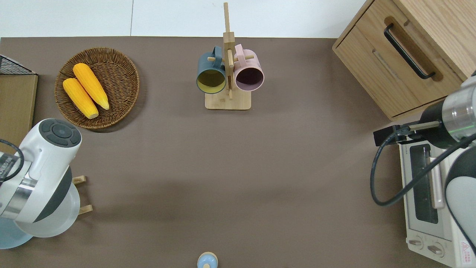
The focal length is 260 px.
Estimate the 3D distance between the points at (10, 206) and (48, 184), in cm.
5.6
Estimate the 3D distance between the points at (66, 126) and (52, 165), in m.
0.08
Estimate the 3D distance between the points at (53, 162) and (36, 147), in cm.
3.8
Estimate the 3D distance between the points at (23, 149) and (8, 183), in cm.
8.3
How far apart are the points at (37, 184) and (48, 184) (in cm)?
1.5
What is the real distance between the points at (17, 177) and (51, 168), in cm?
4.5
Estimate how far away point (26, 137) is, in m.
0.45
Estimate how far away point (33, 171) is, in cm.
42.0
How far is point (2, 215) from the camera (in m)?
0.40
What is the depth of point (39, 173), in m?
0.42
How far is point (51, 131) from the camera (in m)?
0.45
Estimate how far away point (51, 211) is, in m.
0.44
